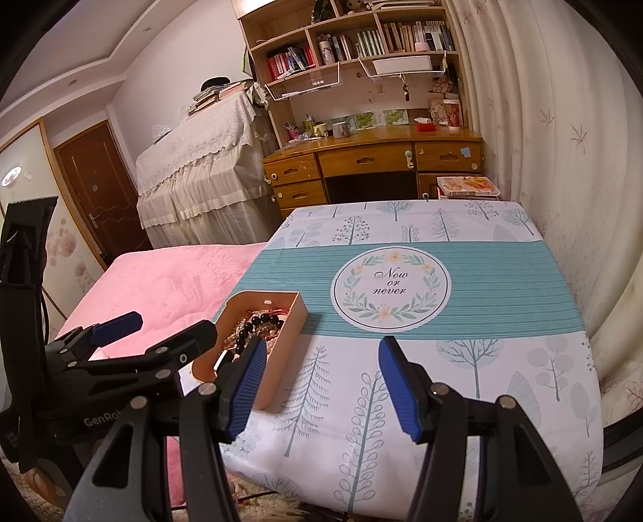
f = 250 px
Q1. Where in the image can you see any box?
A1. column 291, row 321

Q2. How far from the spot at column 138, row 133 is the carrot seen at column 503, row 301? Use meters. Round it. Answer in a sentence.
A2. I don't see a carrot.

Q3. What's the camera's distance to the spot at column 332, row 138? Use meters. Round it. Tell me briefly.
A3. 1.28 m, roughly.

